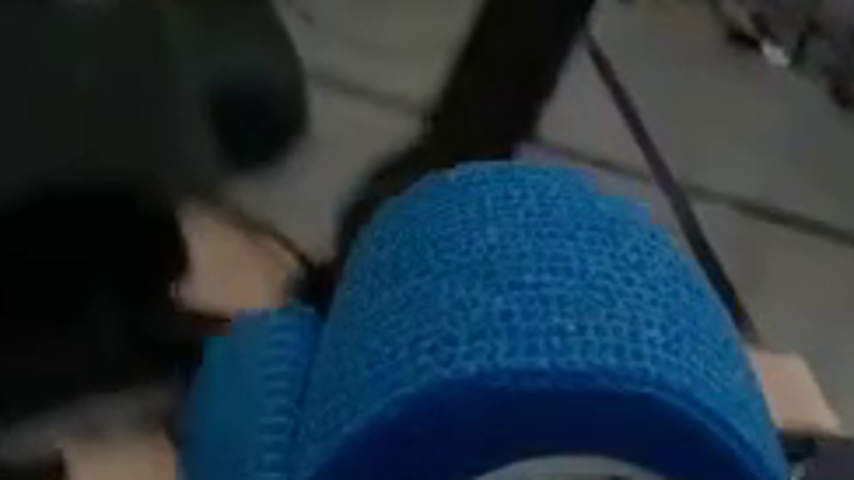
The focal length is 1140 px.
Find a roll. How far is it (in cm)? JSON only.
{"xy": [533, 369], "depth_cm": 9.5}
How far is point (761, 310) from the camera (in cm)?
279.6
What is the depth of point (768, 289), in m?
2.90
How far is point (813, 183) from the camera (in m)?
3.62
